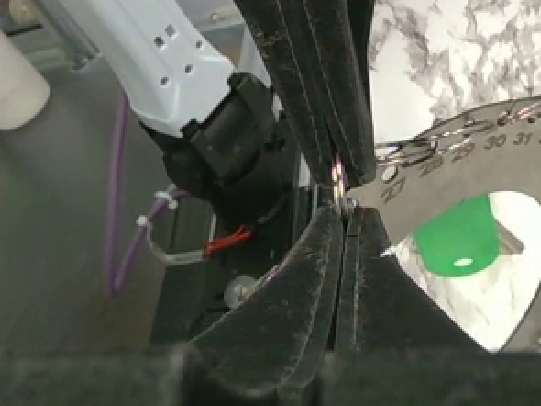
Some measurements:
<question>Report the point-to-point distance between point 325,98 and point 15,248. (Unit: inches) Format: JSON</question>
<answer>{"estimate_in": 25.5}</answer>
<question>From where the camera stands, is point 325,98 or point 250,353 closer? Format: JSON</question>
<answer>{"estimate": "point 250,353"}</answer>
<question>Which is farther out, point 90,56 or point 351,384? Format: JSON</question>
<answer>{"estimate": "point 90,56"}</answer>
<question>What's the distance between point 351,384 and point 189,46 in inches? Format: JSON</question>
<answer>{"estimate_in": 18.4}</answer>
<question>I want to know how far point 41,344 is from point 90,56. (Unit: inches) Format: JSON</question>
<answer>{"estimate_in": 14.3}</answer>
<question>Report the depth value at point 41,344. (Unit: inches) Format: JSON</question>
<answer>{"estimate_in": 25.5}</answer>
<question>Estimate how far from the lens point 189,46 is. (Unit: inches) Format: JSON</question>
<answer>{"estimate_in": 19.1}</answer>
<question>How far away from the viewer does point 15,248 sit in inches? Format: JSON</question>
<answer>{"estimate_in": 28.7}</answer>
